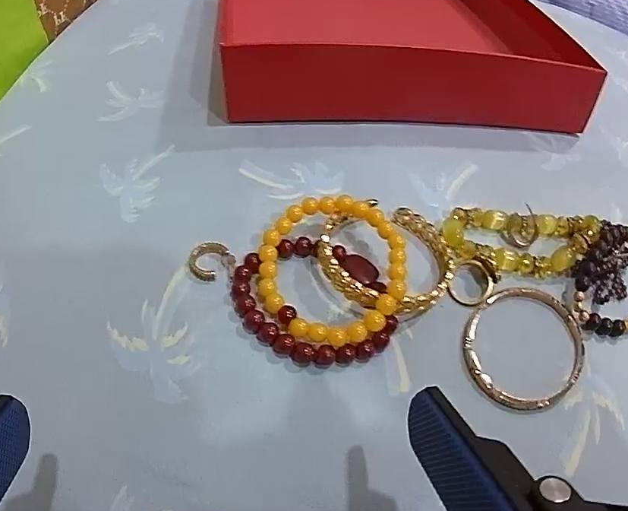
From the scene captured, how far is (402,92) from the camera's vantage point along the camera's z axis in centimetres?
24.4

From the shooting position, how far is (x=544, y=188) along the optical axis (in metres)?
0.243

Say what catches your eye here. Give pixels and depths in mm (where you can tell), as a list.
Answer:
- light blue table (77,371): 157 mm
- yellow stone bracelet (481,240)
- dark red bead bracelet (266,331)
- empty red box (403,88): 242 mm
- gold bangle (574,352)

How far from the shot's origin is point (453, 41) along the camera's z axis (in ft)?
1.134

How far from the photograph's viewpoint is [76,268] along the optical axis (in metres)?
0.185

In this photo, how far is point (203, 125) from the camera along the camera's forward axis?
0.251m

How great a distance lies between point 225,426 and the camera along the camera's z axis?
6.02 inches

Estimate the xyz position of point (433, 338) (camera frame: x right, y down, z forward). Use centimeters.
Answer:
(4.9, 3.3, 18.2)

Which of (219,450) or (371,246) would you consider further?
(371,246)

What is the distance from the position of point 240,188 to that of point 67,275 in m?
0.091

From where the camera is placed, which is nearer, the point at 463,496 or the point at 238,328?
the point at 463,496

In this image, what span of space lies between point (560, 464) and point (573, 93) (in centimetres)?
21.1

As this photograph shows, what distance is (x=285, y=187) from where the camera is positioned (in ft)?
0.738

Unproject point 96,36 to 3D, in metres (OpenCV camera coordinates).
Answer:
(-0.169, -0.182, 0.322)

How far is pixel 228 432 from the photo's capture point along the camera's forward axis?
15.1cm

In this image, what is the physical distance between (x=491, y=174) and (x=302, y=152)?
10.6 centimetres

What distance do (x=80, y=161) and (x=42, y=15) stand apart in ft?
0.666
